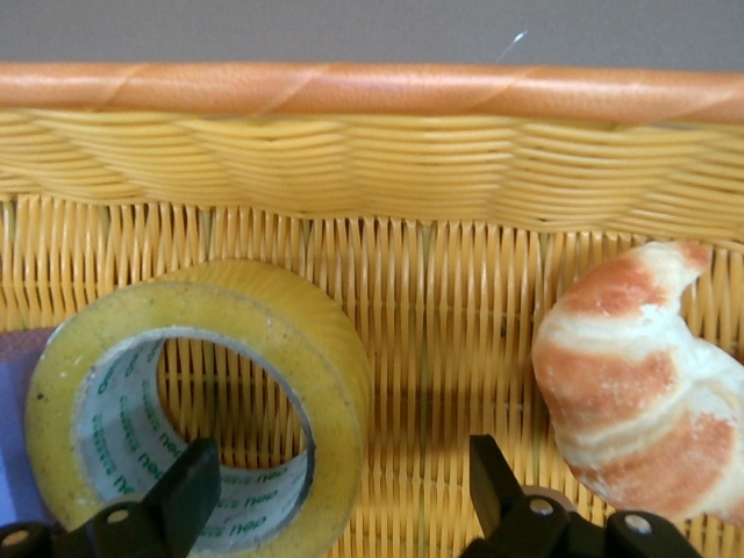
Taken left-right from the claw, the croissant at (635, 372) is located 0.088 m to the right.
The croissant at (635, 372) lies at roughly 0.133 m from the camera.
